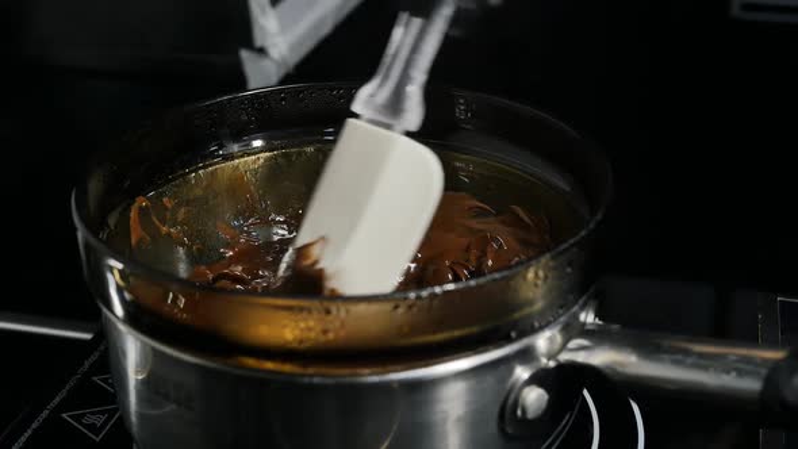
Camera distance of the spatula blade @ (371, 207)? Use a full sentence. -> The spatula blade @ (371, 207) sits 0.565 m from the camera.
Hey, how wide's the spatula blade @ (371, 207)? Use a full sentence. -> From the image, the width of the spatula blade @ (371, 207) is estimated at 0.049 m.
